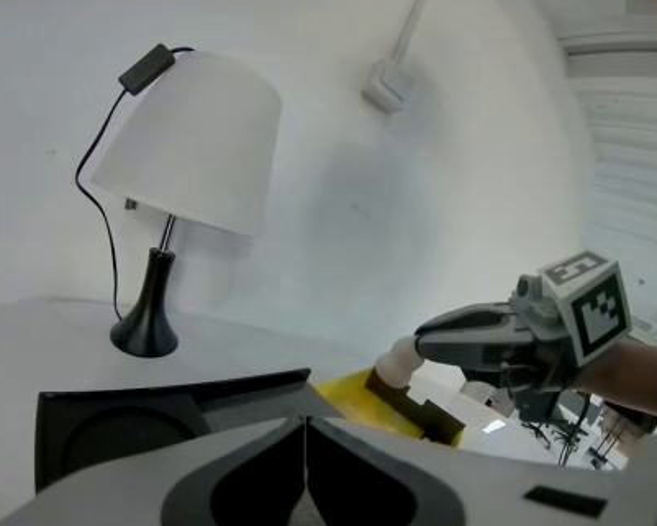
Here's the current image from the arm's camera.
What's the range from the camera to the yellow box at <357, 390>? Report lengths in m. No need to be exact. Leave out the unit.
0.41

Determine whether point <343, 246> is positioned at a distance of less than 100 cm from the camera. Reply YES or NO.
YES.

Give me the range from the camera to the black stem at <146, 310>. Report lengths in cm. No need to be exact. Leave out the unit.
27

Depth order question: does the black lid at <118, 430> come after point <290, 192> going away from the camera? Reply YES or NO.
NO.

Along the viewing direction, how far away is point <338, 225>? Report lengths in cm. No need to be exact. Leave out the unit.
53

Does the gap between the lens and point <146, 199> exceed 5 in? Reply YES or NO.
YES.

